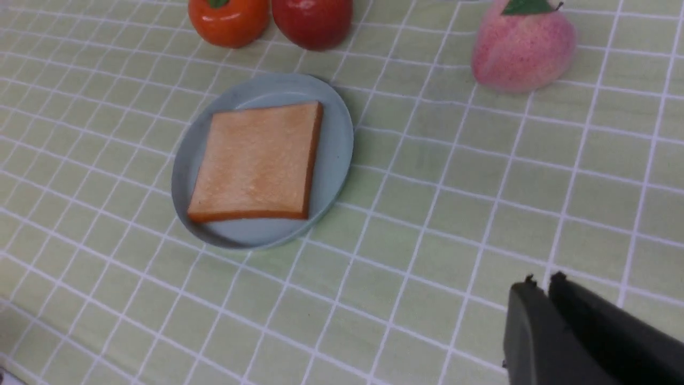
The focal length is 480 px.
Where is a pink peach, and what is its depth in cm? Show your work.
Position in the image: (526, 43)
Edges: (476, 39), (571, 60)
Size in the image = sqrt((571 - 476)^2 + (60 - 39)^2) = 97 px
Actual size ≈ 7.4 cm
Depth = focal length * actual size / size in the image = 480 * 7.4 / 97 = 36.6 cm
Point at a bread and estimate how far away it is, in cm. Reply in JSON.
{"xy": [253, 185], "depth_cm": 44.7}
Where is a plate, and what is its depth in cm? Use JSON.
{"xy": [271, 90], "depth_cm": 50.3}
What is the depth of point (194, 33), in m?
0.600
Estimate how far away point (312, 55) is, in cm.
51.9
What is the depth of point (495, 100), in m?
0.424
